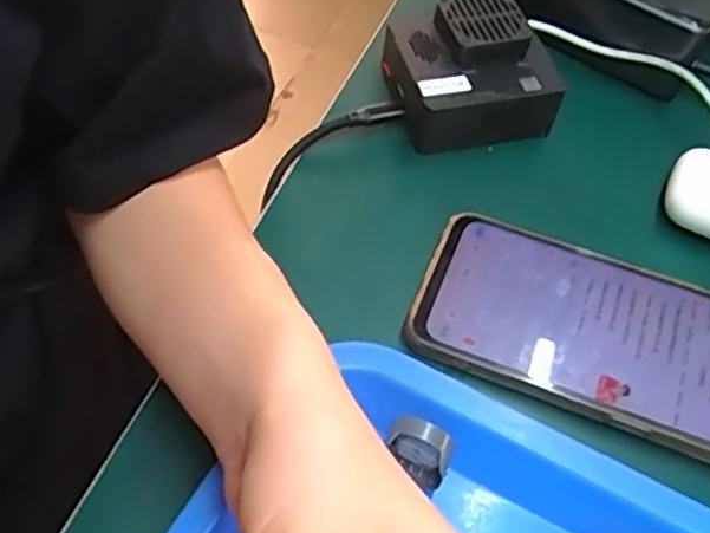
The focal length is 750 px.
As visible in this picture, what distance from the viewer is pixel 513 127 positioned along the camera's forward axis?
0.390 m

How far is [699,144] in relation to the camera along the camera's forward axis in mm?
390

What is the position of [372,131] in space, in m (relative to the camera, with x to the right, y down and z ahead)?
(0.009, -0.070, 0.387)

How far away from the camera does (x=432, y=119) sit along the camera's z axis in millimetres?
374

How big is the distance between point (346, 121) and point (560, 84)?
110mm

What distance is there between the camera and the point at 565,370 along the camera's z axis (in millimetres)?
308

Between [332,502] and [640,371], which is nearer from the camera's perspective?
[332,502]

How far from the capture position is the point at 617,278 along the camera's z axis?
0.333 metres

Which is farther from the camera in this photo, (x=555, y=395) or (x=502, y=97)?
(x=502, y=97)

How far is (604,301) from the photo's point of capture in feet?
1.080

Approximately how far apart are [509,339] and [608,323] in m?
0.048

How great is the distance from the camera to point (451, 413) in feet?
0.905

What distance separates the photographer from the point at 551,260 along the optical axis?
1.124ft

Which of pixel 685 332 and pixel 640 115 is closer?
pixel 685 332

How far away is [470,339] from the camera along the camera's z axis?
0.313 meters

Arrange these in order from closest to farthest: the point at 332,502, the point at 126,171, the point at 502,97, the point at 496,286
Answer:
the point at 332,502 < the point at 126,171 < the point at 496,286 < the point at 502,97

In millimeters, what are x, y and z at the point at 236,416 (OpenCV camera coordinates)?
(-35, 44, 224)

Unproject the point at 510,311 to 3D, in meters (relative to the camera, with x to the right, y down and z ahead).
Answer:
(0.068, 0.019, 0.325)

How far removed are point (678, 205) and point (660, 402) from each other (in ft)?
0.349

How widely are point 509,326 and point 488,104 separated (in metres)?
0.118

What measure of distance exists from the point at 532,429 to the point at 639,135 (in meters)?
0.215

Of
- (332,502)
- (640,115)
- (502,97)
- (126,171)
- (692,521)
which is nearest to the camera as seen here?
(332,502)

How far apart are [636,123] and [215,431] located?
30.1 cm
